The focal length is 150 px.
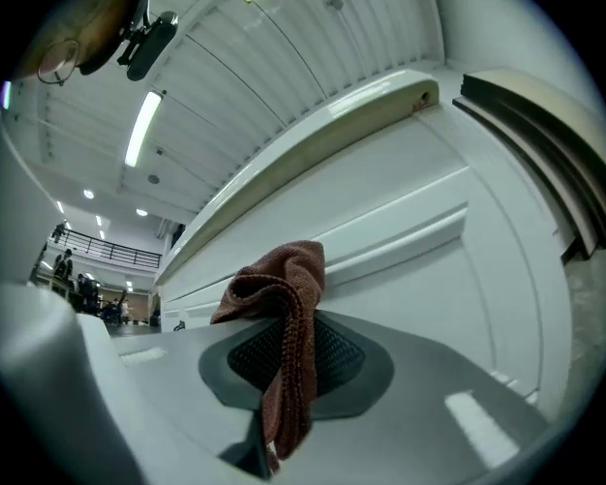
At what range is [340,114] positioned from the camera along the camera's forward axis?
0.124 m

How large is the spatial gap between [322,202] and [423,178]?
103 millimetres

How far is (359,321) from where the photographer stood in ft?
0.268

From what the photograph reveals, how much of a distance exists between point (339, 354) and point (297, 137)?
0.673ft

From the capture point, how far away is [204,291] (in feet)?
0.837

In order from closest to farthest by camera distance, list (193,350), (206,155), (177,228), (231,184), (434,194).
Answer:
(193,350)
(434,194)
(231,184)
(206,155)
(177,228)

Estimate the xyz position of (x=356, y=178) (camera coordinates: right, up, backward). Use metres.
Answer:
(0.056, 0.067, -0.140)

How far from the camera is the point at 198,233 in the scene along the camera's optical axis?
259 millimetres

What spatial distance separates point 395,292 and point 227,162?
2.817 meters

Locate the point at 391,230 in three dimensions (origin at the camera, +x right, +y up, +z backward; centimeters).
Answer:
(7.3, 0.9, -10.9)

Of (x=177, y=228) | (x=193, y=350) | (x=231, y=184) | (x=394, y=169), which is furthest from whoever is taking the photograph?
(x=177, y=228)

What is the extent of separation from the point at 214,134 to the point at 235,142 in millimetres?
350

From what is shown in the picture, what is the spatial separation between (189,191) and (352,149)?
3.359 meters

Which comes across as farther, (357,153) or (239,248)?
(239,248)

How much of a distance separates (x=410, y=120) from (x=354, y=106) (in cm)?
7.1

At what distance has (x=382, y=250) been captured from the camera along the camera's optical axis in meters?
0.110

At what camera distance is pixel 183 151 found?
168.7 centimetres

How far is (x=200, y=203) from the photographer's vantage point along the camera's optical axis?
2768 millimetres

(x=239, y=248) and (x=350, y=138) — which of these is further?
(x=239, y=248)

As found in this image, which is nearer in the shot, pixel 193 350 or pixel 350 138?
pixel 193 350

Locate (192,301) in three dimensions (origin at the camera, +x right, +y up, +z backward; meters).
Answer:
(-0.263, -0.141, -0.285)

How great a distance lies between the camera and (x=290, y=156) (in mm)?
161

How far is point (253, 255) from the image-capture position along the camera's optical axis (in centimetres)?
19.7
